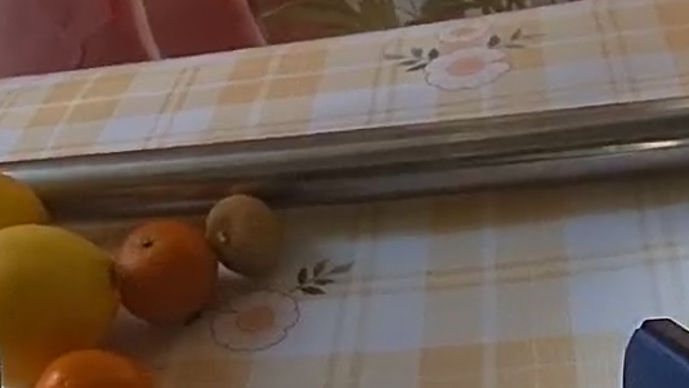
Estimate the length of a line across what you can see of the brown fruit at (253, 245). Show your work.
True size ≈ 3.1 cm
Endpoints: (223, 200), (270, 272)
Size in the image = √((270 - 223)² + (272 - 200)²) = 86 px
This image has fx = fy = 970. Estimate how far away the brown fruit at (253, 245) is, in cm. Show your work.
Depth = focal length × true size / size in the image = 970 × 3.1 / 86 = 35.0 cm
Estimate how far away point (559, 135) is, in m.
0.338
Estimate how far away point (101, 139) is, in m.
0.457
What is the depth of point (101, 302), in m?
0.311
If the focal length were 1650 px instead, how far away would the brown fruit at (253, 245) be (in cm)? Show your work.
Depth = focal length × true size / size in the image = 1650 × 3.1 / 86 = 59.5 cm
